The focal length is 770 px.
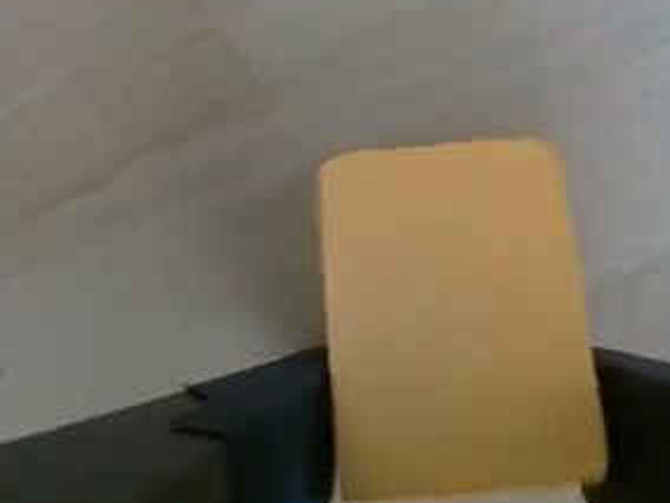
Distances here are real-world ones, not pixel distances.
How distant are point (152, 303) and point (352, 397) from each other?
0.110 feet

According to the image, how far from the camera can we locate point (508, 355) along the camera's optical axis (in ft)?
0.287

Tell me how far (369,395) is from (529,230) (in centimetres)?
2.7

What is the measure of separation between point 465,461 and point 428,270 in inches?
0.88

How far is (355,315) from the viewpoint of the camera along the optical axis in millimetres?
89

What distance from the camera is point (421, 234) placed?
90 mm

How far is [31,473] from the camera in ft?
0.180

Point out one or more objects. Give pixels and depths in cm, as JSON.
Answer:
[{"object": "orange block", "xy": [456, 303], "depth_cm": 8.9}]

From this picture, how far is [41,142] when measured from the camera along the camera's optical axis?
0.092 metres

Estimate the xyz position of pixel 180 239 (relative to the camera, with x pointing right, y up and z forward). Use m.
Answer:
(-0.020, 0.002, 0.101)

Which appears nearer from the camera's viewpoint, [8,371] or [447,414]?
[447,414]

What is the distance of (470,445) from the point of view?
86mm

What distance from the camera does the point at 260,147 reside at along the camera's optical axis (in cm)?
9.5

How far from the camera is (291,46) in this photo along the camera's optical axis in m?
0.089

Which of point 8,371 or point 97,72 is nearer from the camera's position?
point 97,72

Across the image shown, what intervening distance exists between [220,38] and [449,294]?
39mm

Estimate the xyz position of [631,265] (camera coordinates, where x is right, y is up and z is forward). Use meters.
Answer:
(0.043, -0.002, 0.110)
